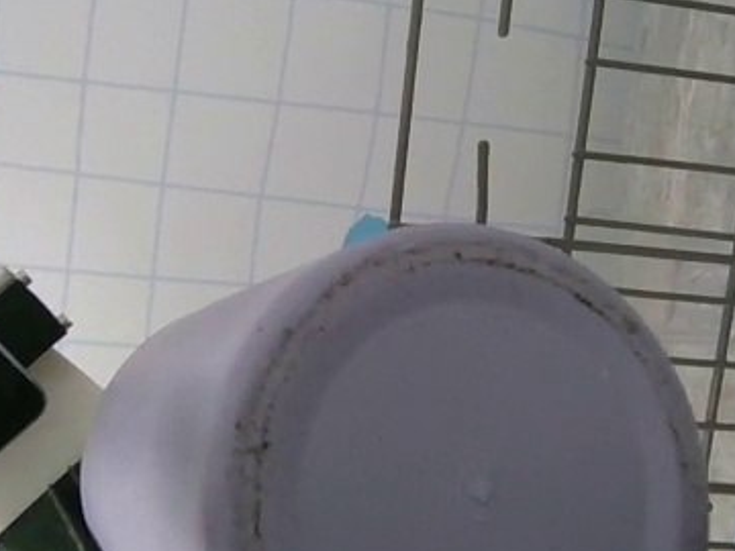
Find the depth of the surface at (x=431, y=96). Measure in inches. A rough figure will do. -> 27in.
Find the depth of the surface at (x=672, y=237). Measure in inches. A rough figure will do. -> 22in.
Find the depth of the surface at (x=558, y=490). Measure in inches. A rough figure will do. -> 4in.
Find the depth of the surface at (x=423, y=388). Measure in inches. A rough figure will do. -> 3in.
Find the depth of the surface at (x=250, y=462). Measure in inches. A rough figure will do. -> 3in.
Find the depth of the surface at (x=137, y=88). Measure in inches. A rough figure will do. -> 26in.
